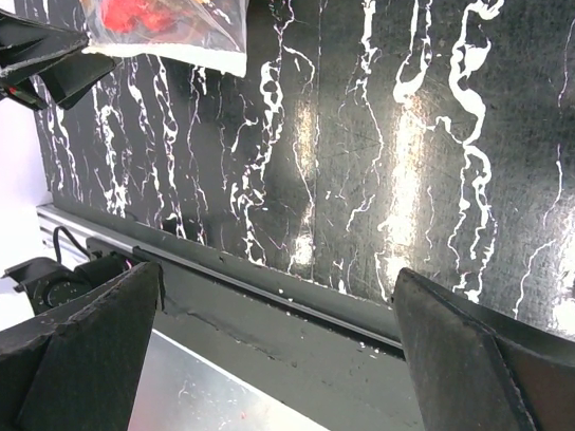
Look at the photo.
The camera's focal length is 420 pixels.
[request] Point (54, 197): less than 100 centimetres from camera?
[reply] yes
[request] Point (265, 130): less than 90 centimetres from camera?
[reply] yes
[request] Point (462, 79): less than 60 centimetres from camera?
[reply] yes
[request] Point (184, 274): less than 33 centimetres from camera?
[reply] no
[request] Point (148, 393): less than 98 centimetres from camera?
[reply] yes
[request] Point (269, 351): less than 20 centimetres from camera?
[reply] no
